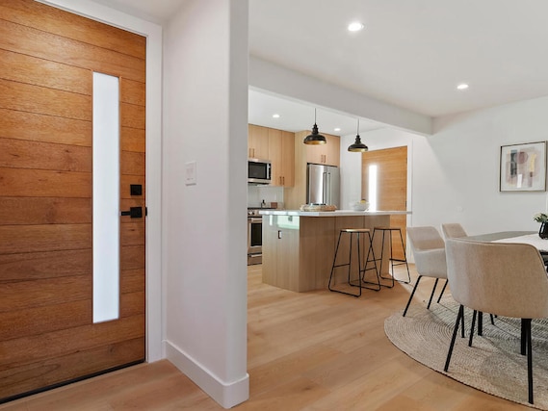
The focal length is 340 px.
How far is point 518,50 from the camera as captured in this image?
3248 millimetres

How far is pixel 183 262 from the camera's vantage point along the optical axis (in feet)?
6.88

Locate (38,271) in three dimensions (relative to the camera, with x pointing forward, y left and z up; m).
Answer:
(1.81, 1.30, -0.37)

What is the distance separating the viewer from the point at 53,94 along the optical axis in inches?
73.0

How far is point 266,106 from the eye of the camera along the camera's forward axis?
492 centimetres

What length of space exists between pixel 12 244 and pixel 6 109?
71 cm

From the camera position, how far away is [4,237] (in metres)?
1.72

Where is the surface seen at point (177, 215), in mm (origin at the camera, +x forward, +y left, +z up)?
(2153, 620, -62)

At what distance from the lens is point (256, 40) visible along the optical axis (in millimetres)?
3027

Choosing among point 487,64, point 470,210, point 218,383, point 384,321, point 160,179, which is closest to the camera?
point 218,383

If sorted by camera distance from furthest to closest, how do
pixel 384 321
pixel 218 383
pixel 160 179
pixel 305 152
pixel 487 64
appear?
pixel 305 152 → pixel 487 64 → pixel 384 321 → pixel 160 179 → pixel 218 383

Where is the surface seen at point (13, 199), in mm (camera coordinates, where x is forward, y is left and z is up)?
(1739, 1380, 31)

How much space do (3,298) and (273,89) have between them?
2858 millimetres

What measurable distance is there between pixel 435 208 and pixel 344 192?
6.47 ft

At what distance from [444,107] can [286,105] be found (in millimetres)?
2362

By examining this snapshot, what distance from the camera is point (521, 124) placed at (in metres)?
4.80

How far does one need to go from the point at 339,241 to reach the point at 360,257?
60 centimetres

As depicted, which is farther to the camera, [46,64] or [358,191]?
[358,191]

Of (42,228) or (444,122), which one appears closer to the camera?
(42,228)

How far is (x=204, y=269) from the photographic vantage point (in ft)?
6.20

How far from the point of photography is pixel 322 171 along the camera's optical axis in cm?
682

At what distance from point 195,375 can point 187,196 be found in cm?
104

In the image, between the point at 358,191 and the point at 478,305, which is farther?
the point at 358,191
